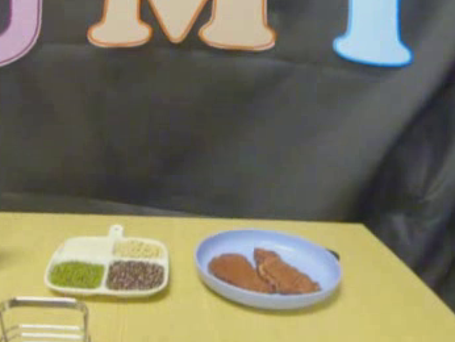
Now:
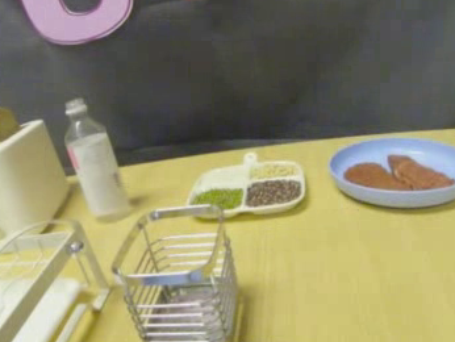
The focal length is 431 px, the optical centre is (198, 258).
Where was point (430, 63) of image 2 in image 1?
[314, 153]
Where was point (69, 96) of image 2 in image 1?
out of view
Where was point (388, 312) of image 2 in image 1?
out of view
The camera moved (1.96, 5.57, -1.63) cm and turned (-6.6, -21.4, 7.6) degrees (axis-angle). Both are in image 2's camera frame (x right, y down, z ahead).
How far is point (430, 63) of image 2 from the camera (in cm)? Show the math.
In image 1: (314, 153)
Lens distortion: too large to triangulate
Depth ≈ 65.1 cm
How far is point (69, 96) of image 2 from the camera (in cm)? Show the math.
In image 1: out of view, so can't triangulate
Depth ≈ 88.8 cm
